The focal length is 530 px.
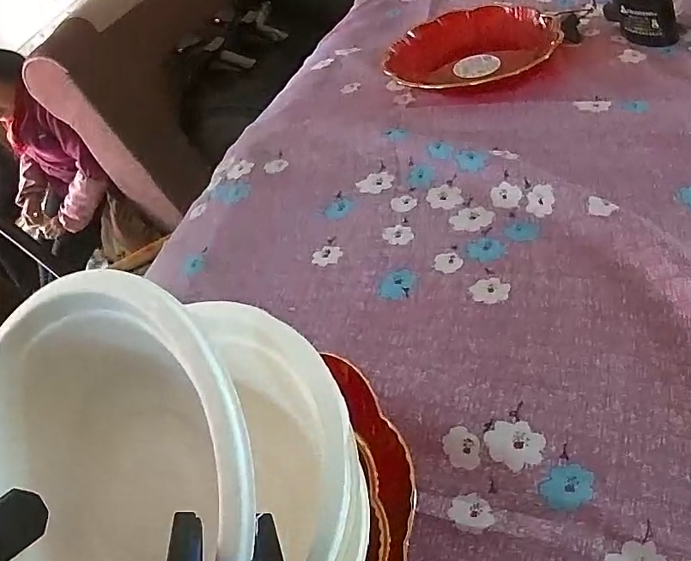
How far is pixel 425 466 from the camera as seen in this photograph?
22.2 cm

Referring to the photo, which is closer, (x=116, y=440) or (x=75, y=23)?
(x=116, y=440)

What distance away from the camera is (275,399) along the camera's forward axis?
0.17 metres

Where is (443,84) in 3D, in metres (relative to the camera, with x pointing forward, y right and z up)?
(0.419, 0.088, 0.165)

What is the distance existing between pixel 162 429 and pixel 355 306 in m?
0.16

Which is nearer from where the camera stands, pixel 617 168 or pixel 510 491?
pixel 510 491

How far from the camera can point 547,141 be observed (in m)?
0.33

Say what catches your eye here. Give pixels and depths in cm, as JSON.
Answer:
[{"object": "tilted white bowl", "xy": [92, 460], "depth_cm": 16.0}, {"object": "red plate", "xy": [384, 477], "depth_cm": 17.9}, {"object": "table", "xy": [607, 330], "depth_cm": 23.2}]

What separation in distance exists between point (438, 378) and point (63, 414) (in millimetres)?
169

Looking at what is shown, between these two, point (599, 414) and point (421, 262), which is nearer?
point (599, 414)

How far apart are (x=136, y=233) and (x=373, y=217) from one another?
4.572 ft

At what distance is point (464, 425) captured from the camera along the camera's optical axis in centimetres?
22.7

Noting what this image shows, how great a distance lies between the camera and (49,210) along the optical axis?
1571mm

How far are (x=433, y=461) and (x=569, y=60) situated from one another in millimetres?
353

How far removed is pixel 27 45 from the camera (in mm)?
2374

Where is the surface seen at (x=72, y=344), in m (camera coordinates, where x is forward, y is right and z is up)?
(0.150, -0.086, -0.018)

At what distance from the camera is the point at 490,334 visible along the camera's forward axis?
257 millimetres

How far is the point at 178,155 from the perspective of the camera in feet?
4.74
